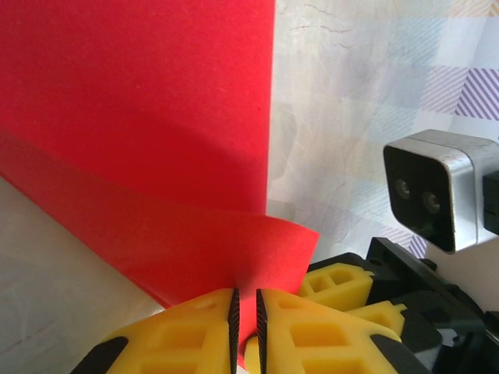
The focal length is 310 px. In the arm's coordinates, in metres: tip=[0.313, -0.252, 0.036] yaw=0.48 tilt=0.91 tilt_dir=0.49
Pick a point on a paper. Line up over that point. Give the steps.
Paper: pixel (156, 140)
Going straight down, the gripper lands at: (202, 277)
Gap right in the image ≈ -0.016 m
Gap up in the image ≈ 0.053 m
Image right, in the arm's axes = (cos(yaw), sin(yaw)) = (cos(0.48), sin(0.48)) = (0.887, 0.462)
Image up, in the arm's axes = (-sin(yaw), cos(yaw)) = (-0.462, 0.887)
Move = gap right · image right + gap up · image up = -0.016 · (0.887, 0.462) + 0.053 · (-0.462, 0.887) = (-0.039, 0.040) m
New position = tip + move = (0.313, -0.252) + (-0.039, 0.040) = (0.274, -0.212) m
Distance to move = √((-0.039)² + 0.040²) = 0.056 m
Already lined up (within 0.02 m)? 0.056 ≥ 0.02, so no
